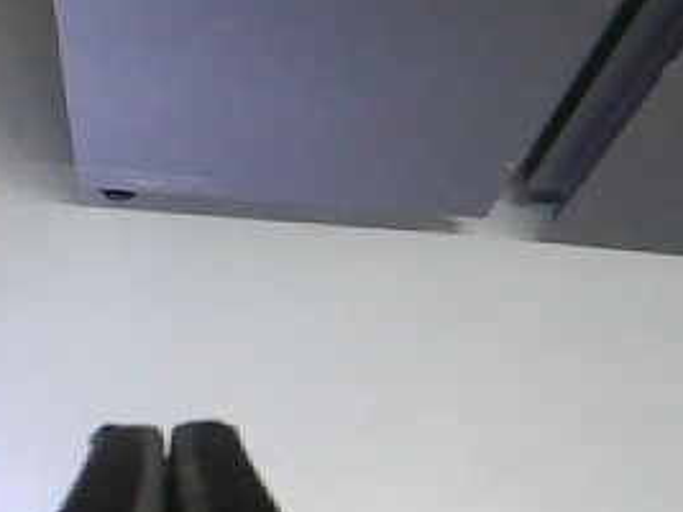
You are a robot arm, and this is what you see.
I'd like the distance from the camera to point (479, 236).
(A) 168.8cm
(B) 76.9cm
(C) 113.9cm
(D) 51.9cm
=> C
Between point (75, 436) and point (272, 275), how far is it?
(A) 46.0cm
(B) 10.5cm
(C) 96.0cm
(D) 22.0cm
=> D
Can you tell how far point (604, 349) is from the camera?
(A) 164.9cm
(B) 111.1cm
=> B
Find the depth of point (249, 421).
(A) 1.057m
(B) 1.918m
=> A
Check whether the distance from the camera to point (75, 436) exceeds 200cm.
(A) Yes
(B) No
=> B
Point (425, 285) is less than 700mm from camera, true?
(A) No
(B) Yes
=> A
